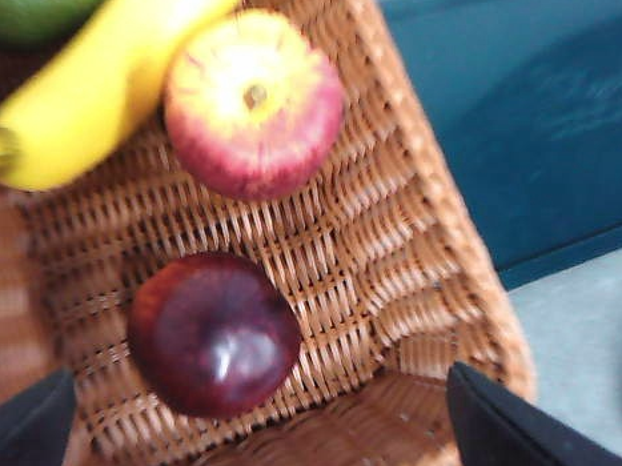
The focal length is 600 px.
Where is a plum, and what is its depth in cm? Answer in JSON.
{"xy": [215, 334], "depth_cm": 19.9}
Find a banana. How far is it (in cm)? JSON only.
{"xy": [113, 57], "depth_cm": 23.3}
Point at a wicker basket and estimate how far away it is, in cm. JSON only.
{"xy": [413, 224], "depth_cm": 24.5}
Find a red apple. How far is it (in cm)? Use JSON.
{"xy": [253, 104], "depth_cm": 22.0}
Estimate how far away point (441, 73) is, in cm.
31.8
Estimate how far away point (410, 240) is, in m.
0.248
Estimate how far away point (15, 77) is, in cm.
26.9
